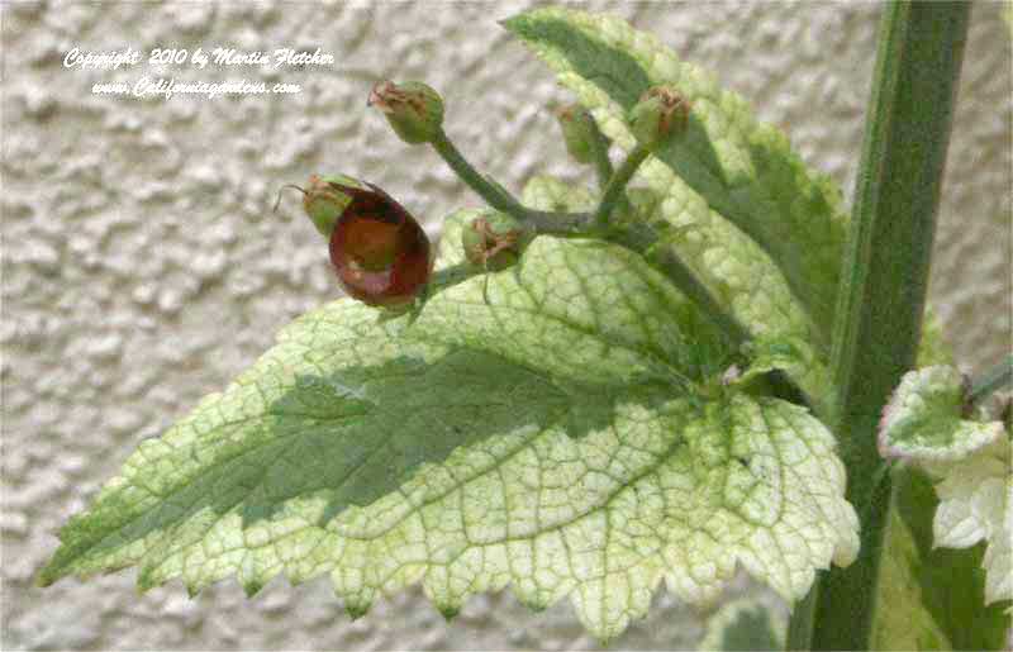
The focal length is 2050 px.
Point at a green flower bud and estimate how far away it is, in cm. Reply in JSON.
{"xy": [409, 109], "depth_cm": 21.1}
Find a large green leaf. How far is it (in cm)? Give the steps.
Location: (483, 453)
Opposite edges: (65, 529), (831, 441)
Size in the image = √((831 − 65)² + (529 − 441)²) = 771 px
Actual size ≈ 8.1 cm
Distance = focal length × actual size ÷ size in the image = 2050 × 8.1 ÷ 771 = 21.5 cm
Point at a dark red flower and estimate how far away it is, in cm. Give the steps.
Location: (379, 248)
Opposite edges: (353, 186), (402, 304)
Size in the image = √((402 − 353)² + (304 − 186)²) = 128 px
Actual size ≈ 1.3 cm
Distance = focal length × actual size ÷ size in the image = 2050 × 1.3 ÷ 128 = 20.8 cm
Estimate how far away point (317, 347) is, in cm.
23.2
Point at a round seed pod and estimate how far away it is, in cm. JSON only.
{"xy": [491, 241], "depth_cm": 20.4}
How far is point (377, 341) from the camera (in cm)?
22.9
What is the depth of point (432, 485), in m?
0.211
